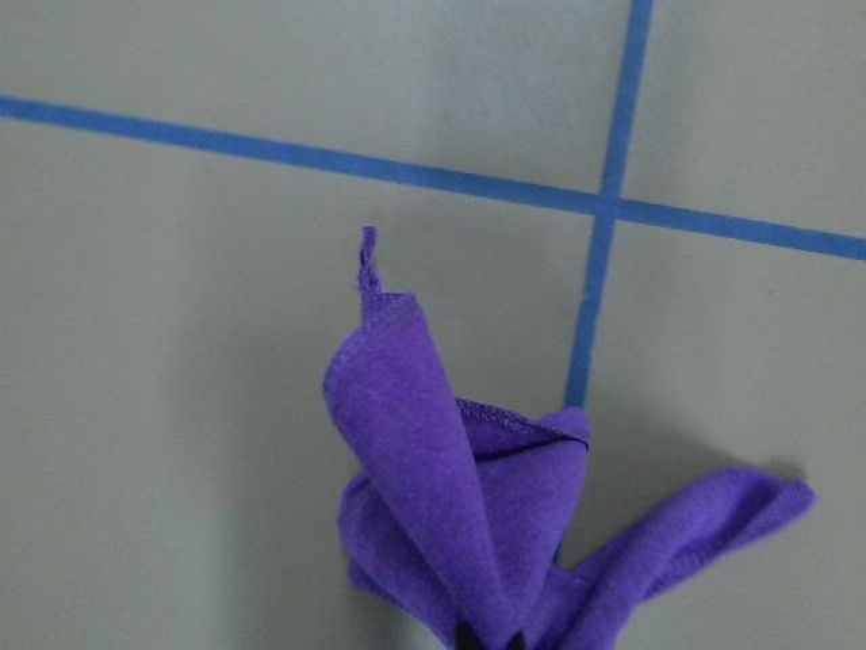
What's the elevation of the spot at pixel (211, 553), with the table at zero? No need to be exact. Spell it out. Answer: Zero inches.
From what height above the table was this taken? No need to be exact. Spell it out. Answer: Twelve inches.
